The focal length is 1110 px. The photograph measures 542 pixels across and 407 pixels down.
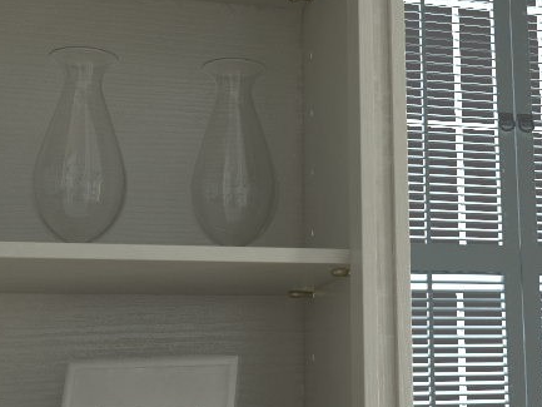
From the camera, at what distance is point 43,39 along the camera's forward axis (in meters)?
1.51

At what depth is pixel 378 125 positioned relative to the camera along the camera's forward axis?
1.17 m

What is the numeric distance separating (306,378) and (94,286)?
31 centimetres

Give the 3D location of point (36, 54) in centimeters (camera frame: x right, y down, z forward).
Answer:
(-30, -20, 150)

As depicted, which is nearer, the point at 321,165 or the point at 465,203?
the point at 321,165

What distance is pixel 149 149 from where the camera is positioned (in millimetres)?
1507

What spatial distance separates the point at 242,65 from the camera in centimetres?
136

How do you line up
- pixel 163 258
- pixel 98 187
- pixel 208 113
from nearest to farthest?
pixel 163 258 < pixel 98 187 < pixel 208 113

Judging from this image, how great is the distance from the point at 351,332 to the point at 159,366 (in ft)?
0.82

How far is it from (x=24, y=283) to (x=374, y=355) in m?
0.45

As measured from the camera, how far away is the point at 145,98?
152 centimetres

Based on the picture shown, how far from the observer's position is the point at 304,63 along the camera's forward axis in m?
1.55

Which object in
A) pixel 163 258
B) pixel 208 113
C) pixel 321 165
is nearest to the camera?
pixel 163 258

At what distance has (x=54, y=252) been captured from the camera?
3.71ft

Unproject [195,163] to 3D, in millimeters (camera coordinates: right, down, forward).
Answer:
(-88, -48, 1344)

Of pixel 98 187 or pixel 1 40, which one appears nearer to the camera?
pixel 98 187

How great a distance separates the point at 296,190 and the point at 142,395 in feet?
1.26

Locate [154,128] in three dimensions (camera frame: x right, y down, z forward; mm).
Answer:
(-154, -101, 1513)

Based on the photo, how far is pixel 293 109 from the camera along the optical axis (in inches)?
61.2

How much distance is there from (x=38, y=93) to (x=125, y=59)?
0.40 ft

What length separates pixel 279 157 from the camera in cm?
154

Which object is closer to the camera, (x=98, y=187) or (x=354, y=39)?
(x=354, y=39)

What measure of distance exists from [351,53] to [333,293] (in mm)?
306
